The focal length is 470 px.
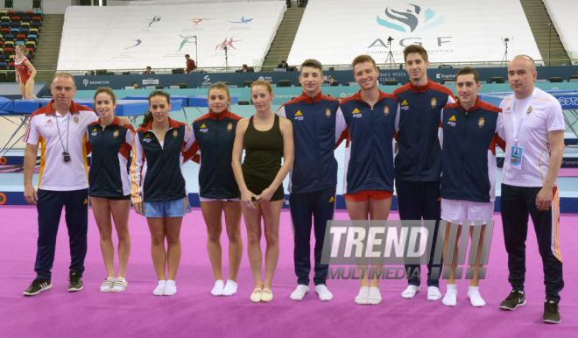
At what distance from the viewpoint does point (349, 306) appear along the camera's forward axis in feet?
10.5

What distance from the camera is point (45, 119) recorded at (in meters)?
3.55

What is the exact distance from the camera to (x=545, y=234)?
298 centimetres

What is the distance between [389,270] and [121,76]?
578 inches

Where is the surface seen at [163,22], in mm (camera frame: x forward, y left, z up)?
(23953, 6422, 7496)

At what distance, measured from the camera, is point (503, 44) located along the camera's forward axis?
18.8m

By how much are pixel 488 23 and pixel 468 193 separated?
2000 centimetres

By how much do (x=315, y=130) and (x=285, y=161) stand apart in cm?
31

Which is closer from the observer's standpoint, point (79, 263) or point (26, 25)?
point (79, 263)

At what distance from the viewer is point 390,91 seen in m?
12.0

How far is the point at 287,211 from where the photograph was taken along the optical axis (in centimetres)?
596

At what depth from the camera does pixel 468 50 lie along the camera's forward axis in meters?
19.0

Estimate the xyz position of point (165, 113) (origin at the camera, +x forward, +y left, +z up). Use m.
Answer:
(3.42, 0.90, 0.41)

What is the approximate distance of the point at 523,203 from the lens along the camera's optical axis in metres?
3.06

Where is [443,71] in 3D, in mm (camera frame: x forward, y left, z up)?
(14117, -4655, 2941)

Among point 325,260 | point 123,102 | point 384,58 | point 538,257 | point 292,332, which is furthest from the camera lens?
point 384,58

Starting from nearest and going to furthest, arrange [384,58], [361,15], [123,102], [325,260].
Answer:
[325,260] < [123,102] < [384,58] < [361,15]

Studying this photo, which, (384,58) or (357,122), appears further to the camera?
(384,58)

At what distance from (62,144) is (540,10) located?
23483mm

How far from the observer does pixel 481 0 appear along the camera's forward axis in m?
22.0

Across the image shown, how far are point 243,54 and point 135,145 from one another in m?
18.1

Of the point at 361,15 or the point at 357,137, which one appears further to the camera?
the point at 361,15

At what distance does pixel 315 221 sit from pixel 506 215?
4.21ft
